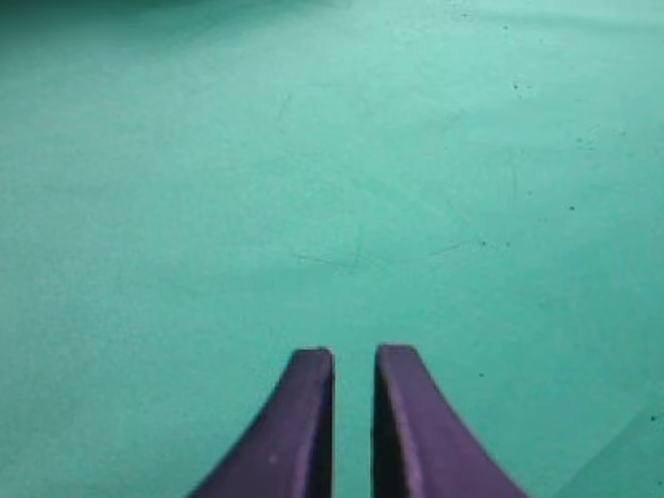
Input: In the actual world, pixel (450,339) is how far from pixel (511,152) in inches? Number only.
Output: 5.4
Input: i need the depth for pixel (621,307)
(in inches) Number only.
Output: 14.2
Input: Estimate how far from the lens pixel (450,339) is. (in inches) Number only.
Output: 13.3
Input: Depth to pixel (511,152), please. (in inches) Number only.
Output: 16.8
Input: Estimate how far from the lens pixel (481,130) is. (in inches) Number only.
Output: 17.2
